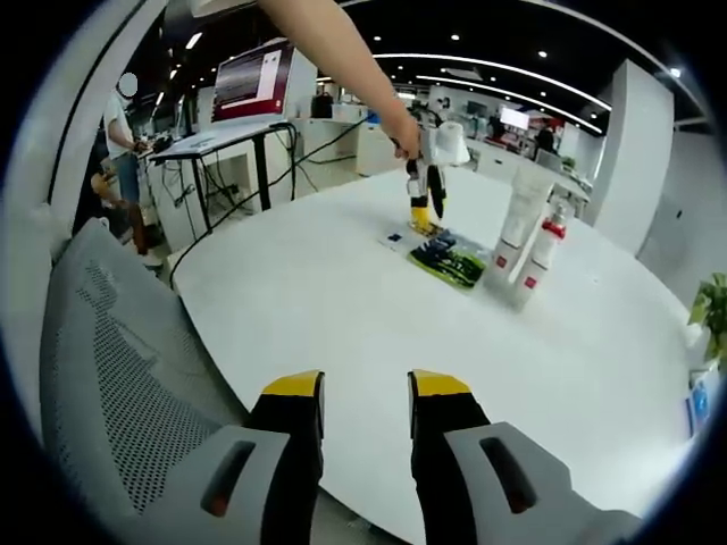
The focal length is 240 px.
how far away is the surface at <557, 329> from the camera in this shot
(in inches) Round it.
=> 11 inches
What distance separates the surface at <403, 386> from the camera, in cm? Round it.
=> 22 centimeters
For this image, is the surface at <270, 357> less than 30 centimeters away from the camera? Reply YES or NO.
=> YES
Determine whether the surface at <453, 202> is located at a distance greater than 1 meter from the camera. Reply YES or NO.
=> NO
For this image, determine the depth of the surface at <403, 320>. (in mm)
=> 283 millimeters
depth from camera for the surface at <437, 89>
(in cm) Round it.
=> 427 centimeters
